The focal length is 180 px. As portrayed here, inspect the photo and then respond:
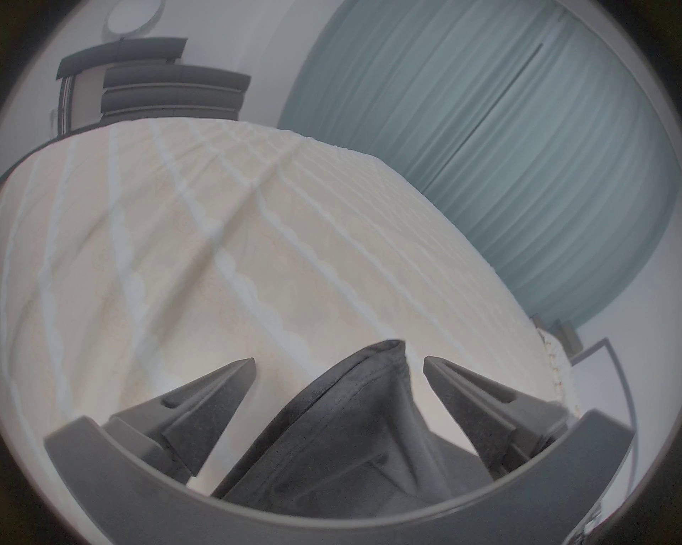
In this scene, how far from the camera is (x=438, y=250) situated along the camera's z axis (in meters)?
0.412

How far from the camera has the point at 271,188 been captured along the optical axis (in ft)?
0.713

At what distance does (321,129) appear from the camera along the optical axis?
4.458ft

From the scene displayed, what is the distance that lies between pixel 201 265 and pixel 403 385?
0.170m

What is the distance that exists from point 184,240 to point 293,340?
0.115m

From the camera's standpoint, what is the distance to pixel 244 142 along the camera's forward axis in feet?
0.903

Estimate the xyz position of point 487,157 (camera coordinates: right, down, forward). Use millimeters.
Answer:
(911, -711, 834)

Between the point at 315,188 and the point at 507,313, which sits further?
the point at 507,313

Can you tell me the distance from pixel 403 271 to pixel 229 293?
21.9cm

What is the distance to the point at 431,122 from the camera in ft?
3.027

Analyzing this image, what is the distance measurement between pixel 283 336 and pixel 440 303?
0.782 ft

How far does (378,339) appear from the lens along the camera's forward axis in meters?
0.160

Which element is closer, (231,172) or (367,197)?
(231,172)

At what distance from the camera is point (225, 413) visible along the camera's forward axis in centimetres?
5.7

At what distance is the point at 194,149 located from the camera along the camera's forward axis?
0.633ft

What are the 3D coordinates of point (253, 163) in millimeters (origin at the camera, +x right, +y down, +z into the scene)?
(-131, -163, 237)

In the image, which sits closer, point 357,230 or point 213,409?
point 213,409

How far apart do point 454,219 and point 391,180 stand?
69.6cm

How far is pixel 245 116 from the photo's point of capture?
4.309 ft

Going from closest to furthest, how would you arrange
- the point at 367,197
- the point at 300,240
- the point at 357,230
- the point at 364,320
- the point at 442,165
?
the point at 364,320 → the point at 300,240 → the point at 357,230 → the point at 367,197 → the point at 442,165

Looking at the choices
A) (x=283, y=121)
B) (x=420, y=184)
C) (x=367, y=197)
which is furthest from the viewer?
(x=283, y=121)

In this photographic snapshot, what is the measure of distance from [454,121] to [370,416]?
1471 millimetres

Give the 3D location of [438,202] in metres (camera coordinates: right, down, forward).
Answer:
(0.668, -0.478, 1.120)
